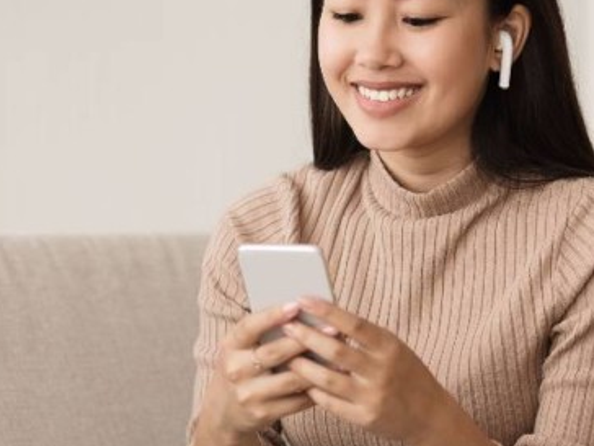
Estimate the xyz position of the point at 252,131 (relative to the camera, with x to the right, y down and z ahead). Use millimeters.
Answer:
(-81, -166, 3677)

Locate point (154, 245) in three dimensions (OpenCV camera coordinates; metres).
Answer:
(-0.16, 0.03, 2.24)

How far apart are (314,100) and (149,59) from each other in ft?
5.44

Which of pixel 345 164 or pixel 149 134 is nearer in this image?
pixel 345 164

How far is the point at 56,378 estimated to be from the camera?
81.0 inches

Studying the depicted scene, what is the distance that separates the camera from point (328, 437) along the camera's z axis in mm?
1801

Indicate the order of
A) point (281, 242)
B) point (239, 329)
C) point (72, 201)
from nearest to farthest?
1. point (239, 329)
2. point (281, 242)
3. point (72, 201)

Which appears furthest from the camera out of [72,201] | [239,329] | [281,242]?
[72,201]

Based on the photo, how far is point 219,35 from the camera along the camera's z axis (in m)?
3.66

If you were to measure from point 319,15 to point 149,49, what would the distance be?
66.8 inches

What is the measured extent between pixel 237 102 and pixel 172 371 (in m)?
1.58

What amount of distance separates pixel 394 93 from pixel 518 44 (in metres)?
0.14

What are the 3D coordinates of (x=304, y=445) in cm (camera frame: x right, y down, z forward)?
(1, 20, 183)

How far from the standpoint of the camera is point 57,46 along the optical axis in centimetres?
353

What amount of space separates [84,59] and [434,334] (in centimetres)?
185

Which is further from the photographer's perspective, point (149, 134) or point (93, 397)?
point (149, 134)

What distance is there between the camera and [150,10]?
142 inches

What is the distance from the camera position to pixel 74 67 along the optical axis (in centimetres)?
355

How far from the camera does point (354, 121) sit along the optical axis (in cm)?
183

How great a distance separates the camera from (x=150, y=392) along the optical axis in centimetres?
211

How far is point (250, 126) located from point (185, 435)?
1.61 meters

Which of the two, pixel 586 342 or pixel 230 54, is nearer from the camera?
pixel 586 342

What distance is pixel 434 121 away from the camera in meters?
1.82
